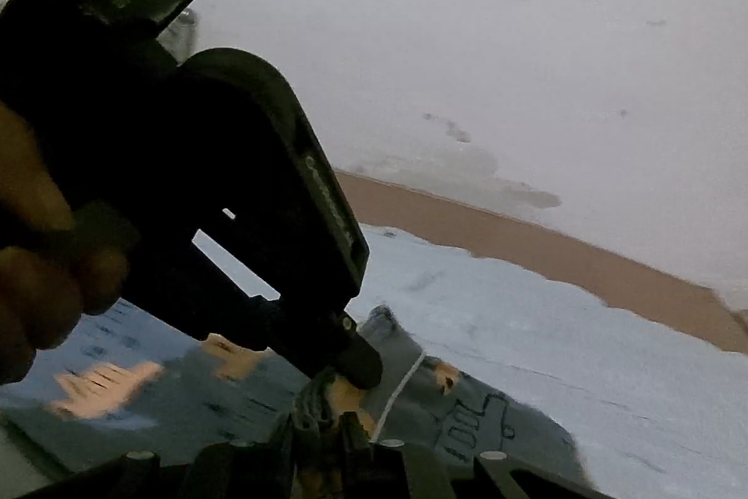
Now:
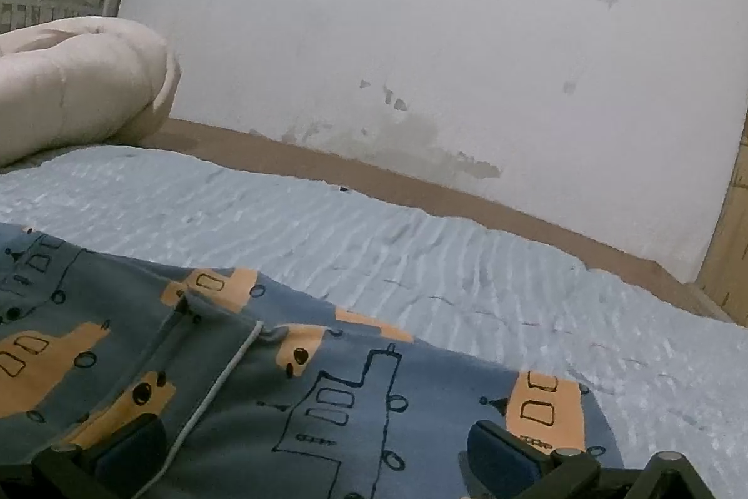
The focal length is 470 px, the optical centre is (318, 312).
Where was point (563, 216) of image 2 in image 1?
[620, 244]
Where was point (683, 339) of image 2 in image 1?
[684, 378]
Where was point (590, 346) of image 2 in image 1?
[569, 386]
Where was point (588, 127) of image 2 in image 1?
[642, 154]
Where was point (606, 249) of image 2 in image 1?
[659, 278]
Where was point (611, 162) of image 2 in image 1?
[666, 189]
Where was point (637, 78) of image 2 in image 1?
[688, 102]
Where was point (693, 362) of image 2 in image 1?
[685, 402]
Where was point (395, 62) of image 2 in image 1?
[456, 95]
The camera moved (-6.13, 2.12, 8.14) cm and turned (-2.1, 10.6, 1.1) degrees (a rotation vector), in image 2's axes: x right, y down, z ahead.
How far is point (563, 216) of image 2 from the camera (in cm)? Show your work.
In image 1: (620, 244)
Lens distortion: too large to triangulate
Depth ≈ 121.7 cm
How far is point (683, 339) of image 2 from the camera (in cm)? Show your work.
In image 1: (684, 378)
Lens distortion: too large to triangulate
Depth ≈ 37.8 cm
